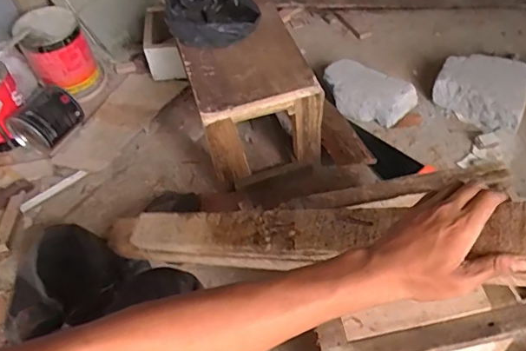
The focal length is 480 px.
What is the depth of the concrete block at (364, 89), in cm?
115.3
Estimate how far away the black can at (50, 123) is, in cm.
112.4
